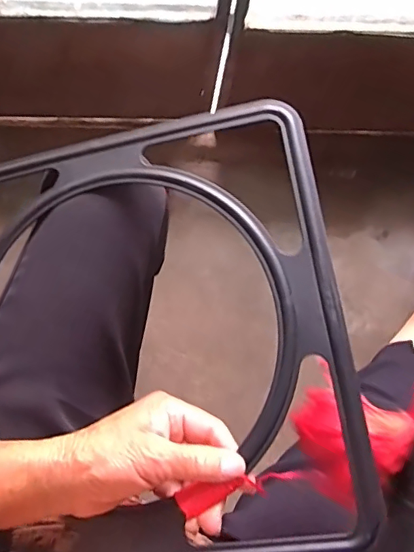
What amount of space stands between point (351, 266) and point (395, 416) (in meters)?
0.573

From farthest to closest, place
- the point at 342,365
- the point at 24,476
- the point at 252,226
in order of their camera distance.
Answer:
the point at 252,226 > the point at 342,365 > the point at 24,476

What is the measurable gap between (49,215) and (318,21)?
0.537 metres

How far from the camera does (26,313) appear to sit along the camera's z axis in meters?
0.414

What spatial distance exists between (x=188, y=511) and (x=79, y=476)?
7.8cm

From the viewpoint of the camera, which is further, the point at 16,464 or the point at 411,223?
the point at 411,223

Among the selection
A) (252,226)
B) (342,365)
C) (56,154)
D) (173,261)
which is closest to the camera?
(342,365)

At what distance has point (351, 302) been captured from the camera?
0.937m

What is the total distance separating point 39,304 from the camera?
0.416 metres

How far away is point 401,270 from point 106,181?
27.70 inches

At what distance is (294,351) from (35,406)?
0.678ft

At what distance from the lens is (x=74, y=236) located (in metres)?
0.418

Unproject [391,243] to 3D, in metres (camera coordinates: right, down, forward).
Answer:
(0.335, -0.059, 0.989)

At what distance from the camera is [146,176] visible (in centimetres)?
40.5

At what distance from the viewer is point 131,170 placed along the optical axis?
0.411m

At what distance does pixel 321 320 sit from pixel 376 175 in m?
0.739

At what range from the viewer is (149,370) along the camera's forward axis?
87.8cm

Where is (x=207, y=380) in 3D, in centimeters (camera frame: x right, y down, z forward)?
(-0.1, 17.7, 88.1)

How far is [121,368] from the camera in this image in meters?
0.429

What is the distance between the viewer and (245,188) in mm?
1001

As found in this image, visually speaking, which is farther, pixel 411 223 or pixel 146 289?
pixel 411 223

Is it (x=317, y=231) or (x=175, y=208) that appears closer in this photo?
(x=317, y=231)

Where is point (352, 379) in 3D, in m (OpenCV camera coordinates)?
(0.095, 0.069, 0.354)
